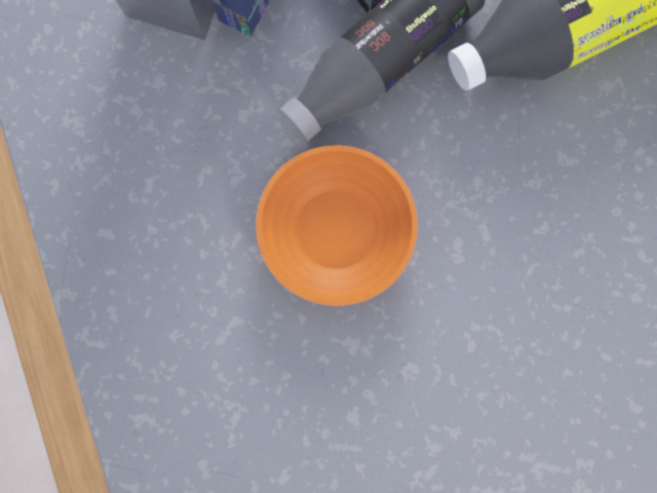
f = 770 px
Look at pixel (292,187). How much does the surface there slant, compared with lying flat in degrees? 42 deg
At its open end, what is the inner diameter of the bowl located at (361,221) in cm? 10.5 centimetres
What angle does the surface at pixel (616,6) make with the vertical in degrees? 62 deg
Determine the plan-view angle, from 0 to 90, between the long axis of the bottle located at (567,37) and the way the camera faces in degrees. 58 deg
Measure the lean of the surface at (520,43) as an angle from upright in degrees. 56 deg
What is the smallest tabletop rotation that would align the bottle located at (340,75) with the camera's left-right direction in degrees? 42 deg
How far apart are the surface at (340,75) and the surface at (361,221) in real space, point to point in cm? 10.5 centimetres
